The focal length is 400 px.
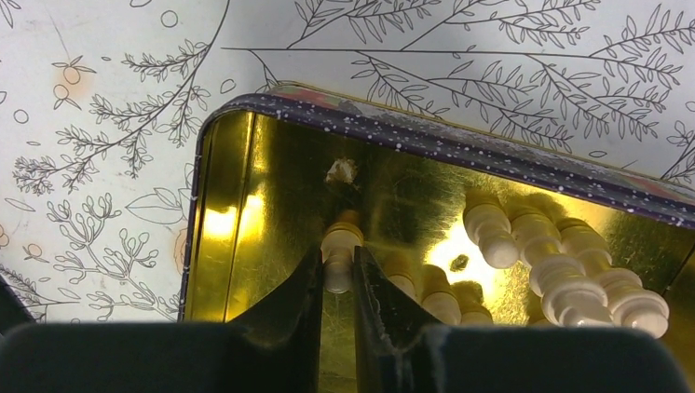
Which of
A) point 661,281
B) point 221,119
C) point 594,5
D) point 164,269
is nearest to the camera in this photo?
point 221,119

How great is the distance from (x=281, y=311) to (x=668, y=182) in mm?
145

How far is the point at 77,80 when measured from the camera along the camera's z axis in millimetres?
155

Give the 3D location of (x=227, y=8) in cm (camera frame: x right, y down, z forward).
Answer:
(-4.2, -6.6, 14.1)

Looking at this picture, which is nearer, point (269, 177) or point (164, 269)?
point (269, 177)

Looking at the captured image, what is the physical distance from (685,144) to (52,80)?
0.775 feet

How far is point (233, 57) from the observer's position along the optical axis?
14.6cm

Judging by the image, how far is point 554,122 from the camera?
143 millimetres

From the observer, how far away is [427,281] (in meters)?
0.167

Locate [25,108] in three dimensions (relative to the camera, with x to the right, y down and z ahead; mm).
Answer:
(-131, -36, 161)

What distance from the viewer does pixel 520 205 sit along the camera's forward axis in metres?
0.151

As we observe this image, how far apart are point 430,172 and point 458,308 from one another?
5.8cm

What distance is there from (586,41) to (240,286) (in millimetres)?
161

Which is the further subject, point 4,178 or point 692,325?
point 4,178

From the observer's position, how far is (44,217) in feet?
0.586

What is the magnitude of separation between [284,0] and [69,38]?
0.085 meters

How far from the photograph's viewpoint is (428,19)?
0.446 ft

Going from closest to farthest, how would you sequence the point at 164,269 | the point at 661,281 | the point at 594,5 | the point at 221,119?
the point at 221,119 → the point at 594,5 → the point at 661,281 → the point at 164,269

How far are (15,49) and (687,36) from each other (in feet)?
0.782

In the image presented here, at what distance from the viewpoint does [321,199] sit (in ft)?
0.517

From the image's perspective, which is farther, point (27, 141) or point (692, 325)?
point (27, 141)

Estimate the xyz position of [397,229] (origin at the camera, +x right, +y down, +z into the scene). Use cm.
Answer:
(2.0, 1.3, 15.9)

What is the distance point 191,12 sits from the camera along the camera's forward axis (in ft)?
0.468
